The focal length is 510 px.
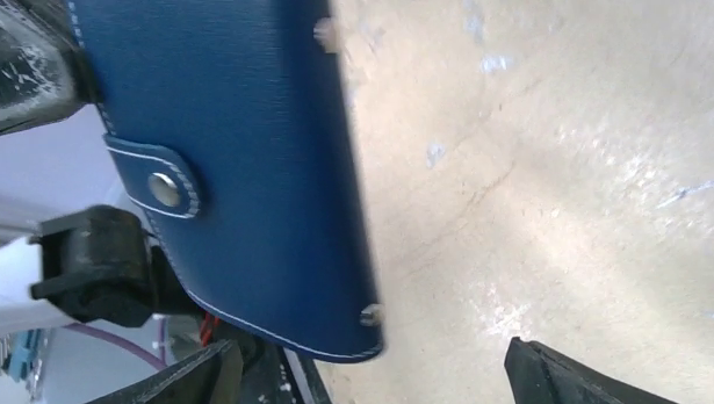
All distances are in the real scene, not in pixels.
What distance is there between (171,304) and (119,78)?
35.5 centimetres

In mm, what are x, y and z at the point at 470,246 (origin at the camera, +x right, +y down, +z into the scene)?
(72, 28, 315)

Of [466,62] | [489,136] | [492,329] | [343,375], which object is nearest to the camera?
[492,329]

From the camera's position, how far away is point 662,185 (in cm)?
24.4

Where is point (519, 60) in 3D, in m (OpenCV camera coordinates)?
(0.102, -0.088, 0.316)

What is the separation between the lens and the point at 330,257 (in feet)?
0.403

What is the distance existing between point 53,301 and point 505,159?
0.342 metres

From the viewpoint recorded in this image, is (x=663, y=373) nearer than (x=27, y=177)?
Yes

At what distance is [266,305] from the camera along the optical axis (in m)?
0.141

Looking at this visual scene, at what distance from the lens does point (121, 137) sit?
0.461 ft

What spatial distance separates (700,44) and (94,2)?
26.4 cm

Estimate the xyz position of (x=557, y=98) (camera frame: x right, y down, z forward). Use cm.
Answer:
(11.8, -6.1, 29.3)

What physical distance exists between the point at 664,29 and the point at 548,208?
10.9 cm

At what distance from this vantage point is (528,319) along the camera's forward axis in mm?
279

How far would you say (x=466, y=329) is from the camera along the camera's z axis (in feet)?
1.004

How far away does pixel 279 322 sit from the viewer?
14.1cm

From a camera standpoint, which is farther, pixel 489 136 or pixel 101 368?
pixel 101 368

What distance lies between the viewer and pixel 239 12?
10.1 centimetres

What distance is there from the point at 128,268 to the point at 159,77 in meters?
0.317

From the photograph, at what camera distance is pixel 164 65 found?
119mm

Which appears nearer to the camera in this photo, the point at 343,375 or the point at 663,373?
the point at 663,373

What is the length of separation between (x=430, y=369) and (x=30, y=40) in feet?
0.891

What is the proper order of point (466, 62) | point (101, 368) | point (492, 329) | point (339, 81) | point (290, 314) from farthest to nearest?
point (101, 368) → point (466, 62) → point (492, 329) → point (290, 314) → point (339, 81)
